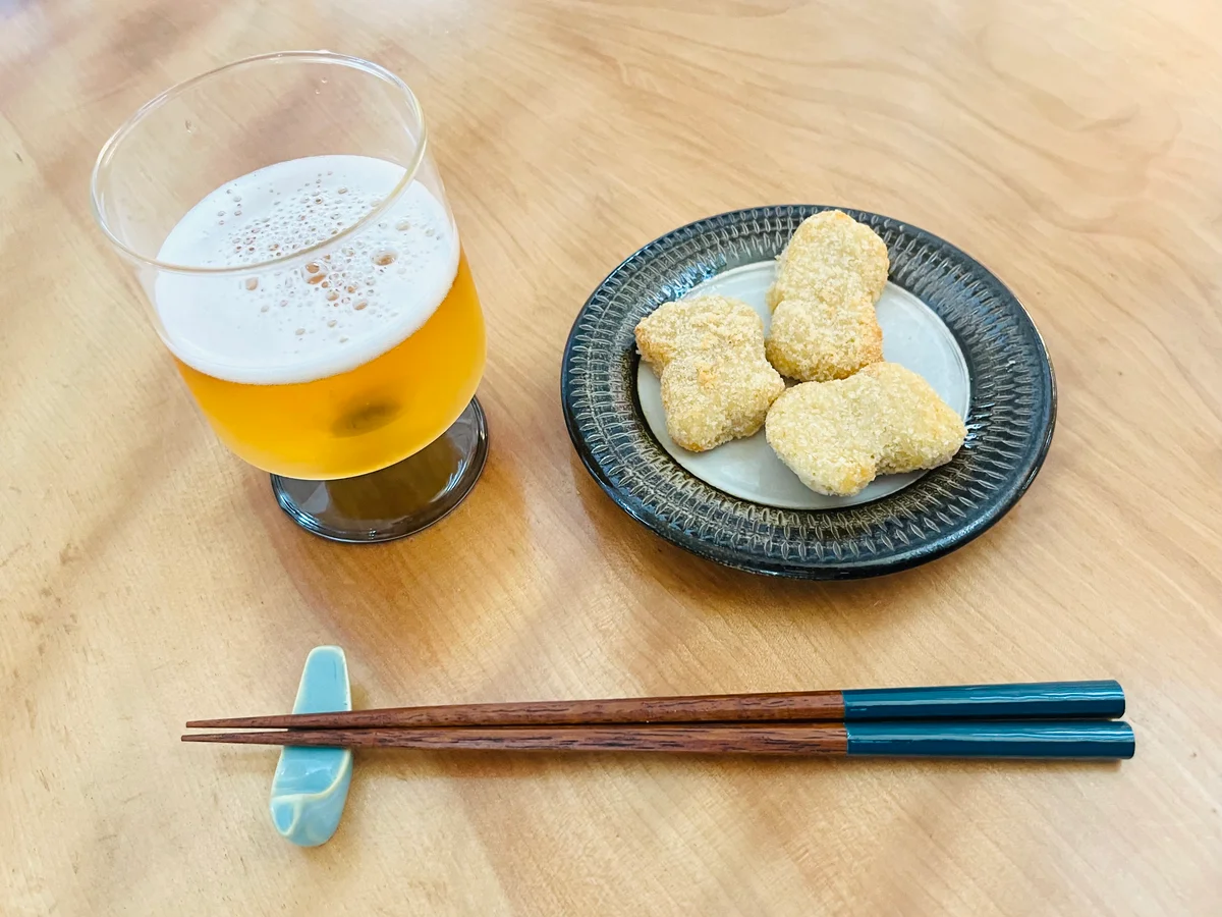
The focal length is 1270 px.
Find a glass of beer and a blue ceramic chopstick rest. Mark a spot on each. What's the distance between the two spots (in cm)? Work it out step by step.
Glass of beer: at (307, 282), depth ≈ 30.8 cm
Blue ceramic chopstick rest: at (314, 766), depth ≈ 30.7 cm
Offset in the image plane ≈ 11.7 cm
Depth offset = 30.8 − 30.7 = 0.1 cm
Distance = √(offset in the image plane² + depth offset²) = √(11.7² + 0.1²) = 11.7 cm
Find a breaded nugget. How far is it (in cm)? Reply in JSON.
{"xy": [862, 429], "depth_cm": 33.0}
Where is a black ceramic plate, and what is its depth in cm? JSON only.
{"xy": [811, 532], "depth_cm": 32.0}
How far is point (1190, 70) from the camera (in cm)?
45.0
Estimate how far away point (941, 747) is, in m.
0.294
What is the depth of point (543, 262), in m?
0.418
